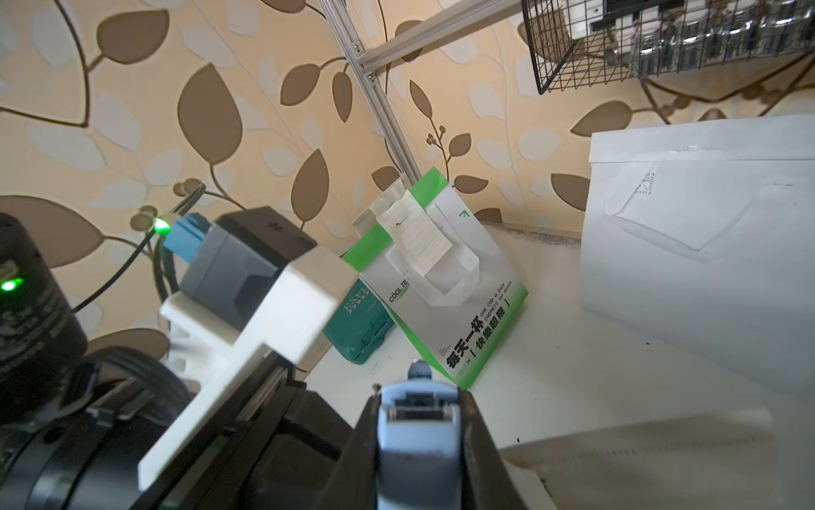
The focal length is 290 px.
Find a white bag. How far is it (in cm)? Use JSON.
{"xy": [705, 247], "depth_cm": 31.1}
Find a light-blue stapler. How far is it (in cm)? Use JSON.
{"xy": [417, 445], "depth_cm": 7.4}
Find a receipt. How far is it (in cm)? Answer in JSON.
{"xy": [419, 238], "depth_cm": 43.1}
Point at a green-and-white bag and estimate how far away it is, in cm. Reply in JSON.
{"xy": [459, 309], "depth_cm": 44.7}
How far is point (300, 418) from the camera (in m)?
0.144
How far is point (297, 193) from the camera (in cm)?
63.0
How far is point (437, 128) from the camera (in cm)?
62.7
